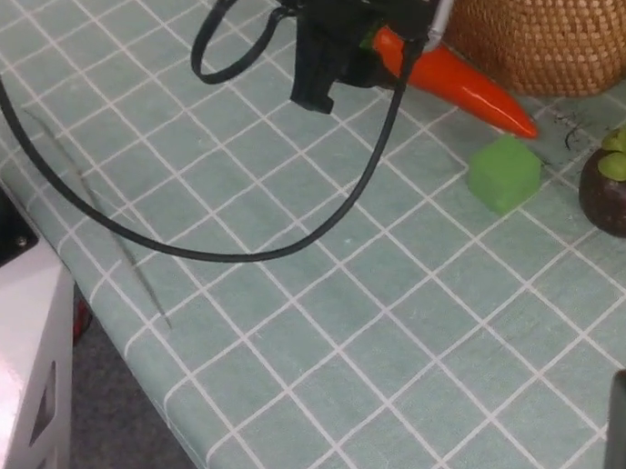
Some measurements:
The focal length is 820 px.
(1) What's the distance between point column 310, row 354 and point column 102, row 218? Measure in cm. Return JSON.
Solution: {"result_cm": 18.0}
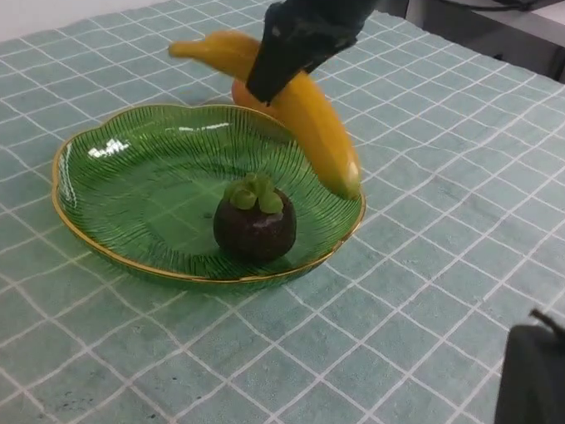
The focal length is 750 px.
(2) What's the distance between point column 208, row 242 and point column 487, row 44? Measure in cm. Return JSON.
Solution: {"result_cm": 102.5}
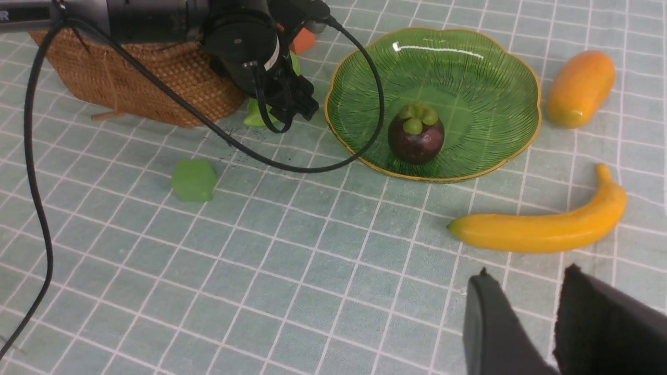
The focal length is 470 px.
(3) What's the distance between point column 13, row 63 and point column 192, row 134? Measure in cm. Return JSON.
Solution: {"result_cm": 36.0}
